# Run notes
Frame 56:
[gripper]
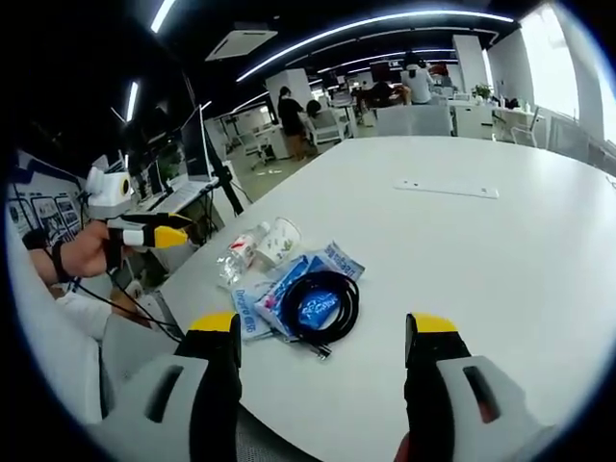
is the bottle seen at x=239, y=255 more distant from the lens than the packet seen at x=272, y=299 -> Yes
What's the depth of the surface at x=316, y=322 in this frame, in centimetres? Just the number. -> 25.5
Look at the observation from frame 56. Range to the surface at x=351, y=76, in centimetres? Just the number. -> 306.0
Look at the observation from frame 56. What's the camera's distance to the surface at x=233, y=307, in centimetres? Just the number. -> 32.3
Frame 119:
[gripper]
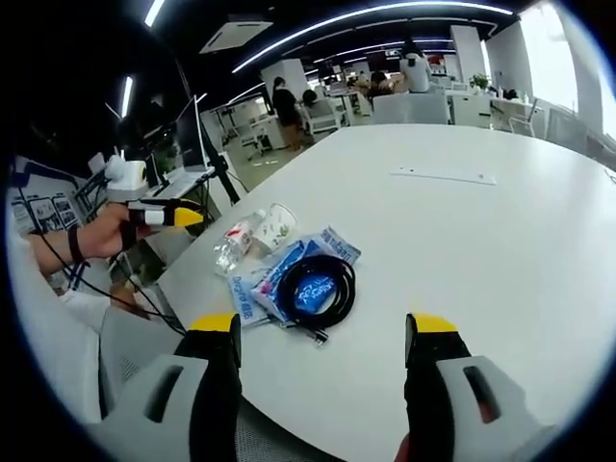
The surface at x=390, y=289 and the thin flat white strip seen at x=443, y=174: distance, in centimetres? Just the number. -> 36.8
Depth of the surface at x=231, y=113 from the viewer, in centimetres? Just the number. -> 418.8
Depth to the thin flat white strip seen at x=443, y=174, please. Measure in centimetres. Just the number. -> 44.4
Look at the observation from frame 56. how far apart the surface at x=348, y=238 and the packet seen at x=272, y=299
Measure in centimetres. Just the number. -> 19.2
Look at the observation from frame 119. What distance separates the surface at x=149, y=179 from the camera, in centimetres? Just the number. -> 109.5
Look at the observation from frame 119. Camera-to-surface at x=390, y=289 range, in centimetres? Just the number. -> 25.7
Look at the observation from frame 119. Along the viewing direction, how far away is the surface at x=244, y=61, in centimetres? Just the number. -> 352.8
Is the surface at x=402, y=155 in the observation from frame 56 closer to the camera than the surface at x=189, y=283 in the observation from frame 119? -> No
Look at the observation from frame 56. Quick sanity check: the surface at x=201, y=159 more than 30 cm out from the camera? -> Yes
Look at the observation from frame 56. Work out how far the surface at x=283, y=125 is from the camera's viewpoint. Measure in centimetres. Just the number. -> 349.9
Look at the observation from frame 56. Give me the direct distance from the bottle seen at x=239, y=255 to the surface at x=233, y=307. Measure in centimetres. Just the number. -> 10.7
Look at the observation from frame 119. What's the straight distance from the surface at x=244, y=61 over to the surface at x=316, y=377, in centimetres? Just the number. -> 569.2
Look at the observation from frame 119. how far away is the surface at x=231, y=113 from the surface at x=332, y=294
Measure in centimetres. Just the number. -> 534.2
